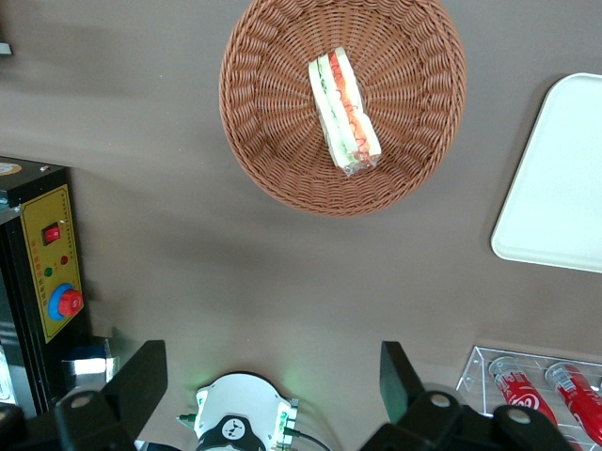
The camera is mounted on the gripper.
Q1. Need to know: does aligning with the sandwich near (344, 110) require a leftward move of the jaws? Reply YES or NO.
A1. NO

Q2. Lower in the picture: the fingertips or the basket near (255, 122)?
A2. the fingertips

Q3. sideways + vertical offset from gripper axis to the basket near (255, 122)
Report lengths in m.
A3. left by 0.05, up by 0.14

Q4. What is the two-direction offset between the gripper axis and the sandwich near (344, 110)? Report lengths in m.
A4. right by 0.06, up by 0.14

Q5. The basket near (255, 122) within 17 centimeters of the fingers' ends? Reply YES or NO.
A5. NO

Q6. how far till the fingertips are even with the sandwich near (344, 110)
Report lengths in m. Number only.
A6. 0.27

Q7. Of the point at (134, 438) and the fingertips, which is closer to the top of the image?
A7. the fingertips

